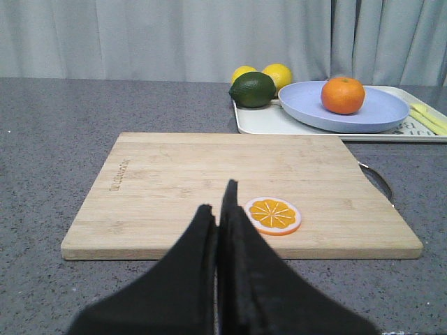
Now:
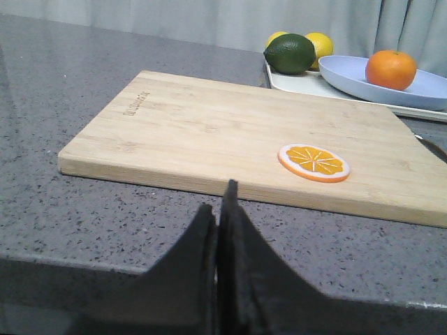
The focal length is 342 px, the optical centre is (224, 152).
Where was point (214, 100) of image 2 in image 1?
[187, 157]
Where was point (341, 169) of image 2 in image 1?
[293, 220]
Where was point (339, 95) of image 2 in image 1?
[299, 128]
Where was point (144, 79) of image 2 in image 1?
[124, 144]
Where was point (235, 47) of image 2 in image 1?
[204, 81]
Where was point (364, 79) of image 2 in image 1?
[321, 105]
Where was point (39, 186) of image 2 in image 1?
[49, 276]
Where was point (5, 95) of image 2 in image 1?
[3, 181]
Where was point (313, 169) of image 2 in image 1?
[271, 224]
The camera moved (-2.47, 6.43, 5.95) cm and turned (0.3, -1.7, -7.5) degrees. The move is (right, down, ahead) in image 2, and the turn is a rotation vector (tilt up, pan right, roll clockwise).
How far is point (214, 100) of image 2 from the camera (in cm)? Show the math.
Same point in image 1: (187, 157)
Lens distortion: small
Corrected for the turn = (187, 157) rotated by (-0.3, 1.7, 7.5) degrees = (197, 155)
Shift in y = 155 − 100 = 55 px
Pixels from centre = 155 − 152 = 3 px
Depth = (focal length × move down − pixels from centre × move ahead) ÷ shift = (342 × 6.43 − 3 × 5.95) ÷ 55 = (2199.06 − 17.85) ÷ 55 = 2181.21 ÷ 55 = 39.7 cm
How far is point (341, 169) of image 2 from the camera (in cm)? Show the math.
Same point in image 1: (293, 220)
Lens distortion: small
Corrected for the turn = (293, 220) rotated by (-0.3, 1.7, 7.5) degrees = (294, 231)
Shift in y = 231 − 169 = 62 px
Pixels from centre = 231 − 152 = 79 px
Depth = (focal length × move down − pixels from centre × move ahead) ÷ shift = (342 × 6.43 − 79 × 5.95) ÷ 62 = (2199.06 − 470.05) ÷ 62 = 1729.01 ÷ 62 = 27.9 cm
